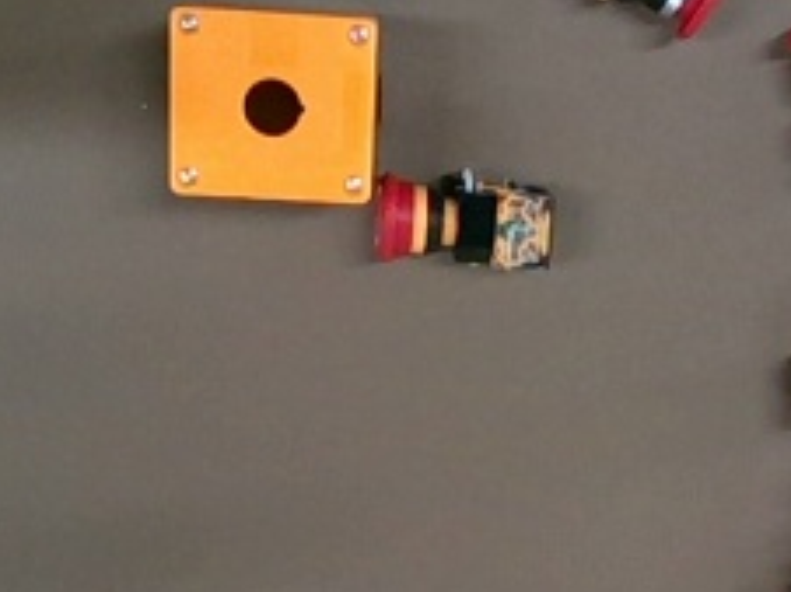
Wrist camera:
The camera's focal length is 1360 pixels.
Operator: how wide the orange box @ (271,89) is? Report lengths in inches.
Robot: 3.1 in
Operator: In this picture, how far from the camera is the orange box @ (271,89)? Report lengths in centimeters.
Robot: 52.6 cm
